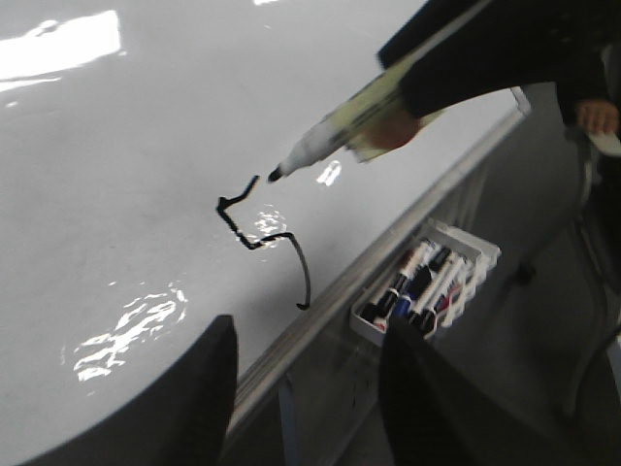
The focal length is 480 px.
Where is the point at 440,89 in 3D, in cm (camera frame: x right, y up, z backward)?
(5.3, 5.1, -19.9)

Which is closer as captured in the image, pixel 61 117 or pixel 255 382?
pixel 61 117

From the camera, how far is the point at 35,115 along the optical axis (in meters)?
0.27

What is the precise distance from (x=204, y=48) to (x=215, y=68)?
0.052ft

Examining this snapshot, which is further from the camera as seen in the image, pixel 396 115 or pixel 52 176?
pixel 52 176

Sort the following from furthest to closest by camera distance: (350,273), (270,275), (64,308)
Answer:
(350,273), (270,275), (64,308)

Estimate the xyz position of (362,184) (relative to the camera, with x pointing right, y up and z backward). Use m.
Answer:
(0.044, 0.025, -0.413)

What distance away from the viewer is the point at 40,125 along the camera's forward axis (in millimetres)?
268

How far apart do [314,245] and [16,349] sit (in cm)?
20.0

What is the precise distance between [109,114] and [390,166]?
24.6 cm

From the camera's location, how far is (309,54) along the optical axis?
40.8cm

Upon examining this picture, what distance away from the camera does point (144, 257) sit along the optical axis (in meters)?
0.29

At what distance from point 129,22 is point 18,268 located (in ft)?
0.56

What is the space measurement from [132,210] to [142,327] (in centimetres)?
6.9

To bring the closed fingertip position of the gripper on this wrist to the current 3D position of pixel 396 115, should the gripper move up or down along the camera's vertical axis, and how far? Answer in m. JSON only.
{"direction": "up", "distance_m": 0.076}

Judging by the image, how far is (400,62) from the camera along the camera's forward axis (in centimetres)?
20.7

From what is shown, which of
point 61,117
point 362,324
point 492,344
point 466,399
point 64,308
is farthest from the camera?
point 492,344

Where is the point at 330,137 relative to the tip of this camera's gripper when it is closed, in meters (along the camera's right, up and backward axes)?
(0.009, 0.067, -0.098)

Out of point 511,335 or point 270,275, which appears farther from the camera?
point 511,335

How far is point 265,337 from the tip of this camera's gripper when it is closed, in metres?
0.21

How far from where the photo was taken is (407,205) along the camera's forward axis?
1.446 feet

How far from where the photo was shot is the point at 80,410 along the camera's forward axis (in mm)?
249

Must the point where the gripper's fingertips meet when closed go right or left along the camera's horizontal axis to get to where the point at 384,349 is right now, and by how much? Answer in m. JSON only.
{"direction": "right", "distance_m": 0.018}

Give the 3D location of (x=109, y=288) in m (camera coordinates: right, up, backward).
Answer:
(-0.114, -0.042, -0.271)

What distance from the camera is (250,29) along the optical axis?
37.5 cm

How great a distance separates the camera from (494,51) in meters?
0.19

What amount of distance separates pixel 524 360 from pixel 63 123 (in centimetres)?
135.8
